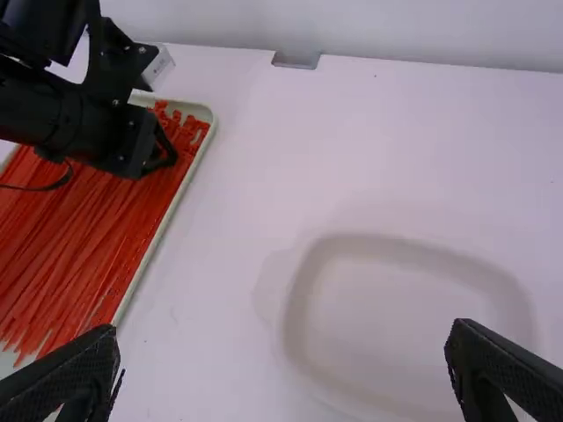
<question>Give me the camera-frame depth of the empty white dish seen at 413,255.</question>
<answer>30.5 centimeters</answer>
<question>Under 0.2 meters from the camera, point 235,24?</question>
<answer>no</answer>
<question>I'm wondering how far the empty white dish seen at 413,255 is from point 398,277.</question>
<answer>2.5 centimeters</answer>
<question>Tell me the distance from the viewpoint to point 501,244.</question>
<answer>31.6 centimeters</answer>
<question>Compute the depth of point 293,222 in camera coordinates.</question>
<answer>35.8 centimeters</answer>
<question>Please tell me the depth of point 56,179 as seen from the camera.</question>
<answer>41.9 centimeters</answer>
